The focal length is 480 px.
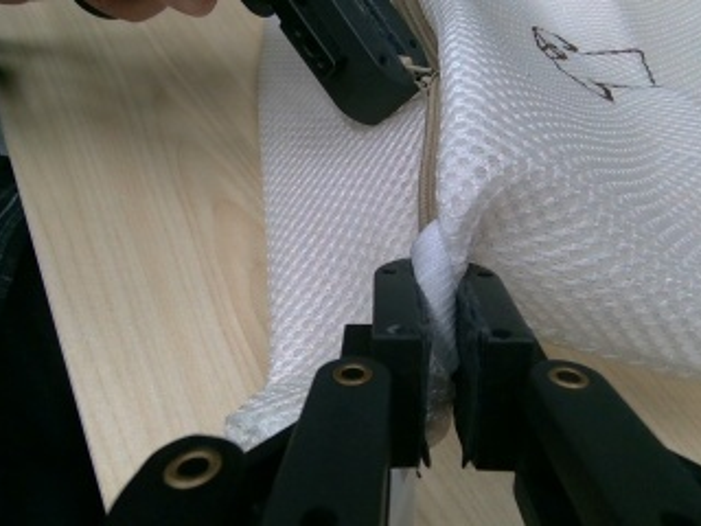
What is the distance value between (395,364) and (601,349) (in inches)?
2.89

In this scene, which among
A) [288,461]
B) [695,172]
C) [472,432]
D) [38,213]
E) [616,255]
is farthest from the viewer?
[38,213]

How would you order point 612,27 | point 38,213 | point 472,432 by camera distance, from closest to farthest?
1. point 472,432
2. point 38,213
3. point 612,27

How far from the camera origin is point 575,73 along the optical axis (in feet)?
0.701

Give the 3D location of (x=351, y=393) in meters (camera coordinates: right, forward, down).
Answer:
(0.000, 0.064, 0.018)

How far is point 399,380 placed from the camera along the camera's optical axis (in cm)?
7.3

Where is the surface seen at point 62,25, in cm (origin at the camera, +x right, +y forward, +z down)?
(-16.3, 28.0, -13.5)

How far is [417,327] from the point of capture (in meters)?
0.075

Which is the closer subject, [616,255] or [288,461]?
[288,461]

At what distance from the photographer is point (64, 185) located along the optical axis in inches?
8.21

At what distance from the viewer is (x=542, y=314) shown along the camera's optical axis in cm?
11.2

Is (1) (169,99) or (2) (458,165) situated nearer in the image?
(2) (458,165)

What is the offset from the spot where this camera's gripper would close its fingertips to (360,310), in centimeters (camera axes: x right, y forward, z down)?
(-1.4, 2.6, 0.7)

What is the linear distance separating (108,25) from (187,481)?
0.980 feet

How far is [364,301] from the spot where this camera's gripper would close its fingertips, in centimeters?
3.1

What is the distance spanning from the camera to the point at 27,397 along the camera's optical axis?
0.263m

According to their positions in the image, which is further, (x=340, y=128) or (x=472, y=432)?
(x=340, y=128)

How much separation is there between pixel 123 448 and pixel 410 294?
0.109 metres

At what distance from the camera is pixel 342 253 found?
154 millimetres

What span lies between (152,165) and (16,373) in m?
0.148

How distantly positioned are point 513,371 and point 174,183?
6.85 inches

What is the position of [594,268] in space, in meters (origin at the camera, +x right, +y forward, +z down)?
(0.054, 0.102, 0.001)

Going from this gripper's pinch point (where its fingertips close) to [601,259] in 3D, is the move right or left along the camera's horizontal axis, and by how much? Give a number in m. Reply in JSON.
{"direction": "right", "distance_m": 0.039}

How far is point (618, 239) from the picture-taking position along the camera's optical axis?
11.4cm

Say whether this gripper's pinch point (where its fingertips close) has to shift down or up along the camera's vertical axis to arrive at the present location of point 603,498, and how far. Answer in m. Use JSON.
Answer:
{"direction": "down", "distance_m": 0.017}

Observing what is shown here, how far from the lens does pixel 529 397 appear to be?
0.216ft

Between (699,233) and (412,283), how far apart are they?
0.369ft
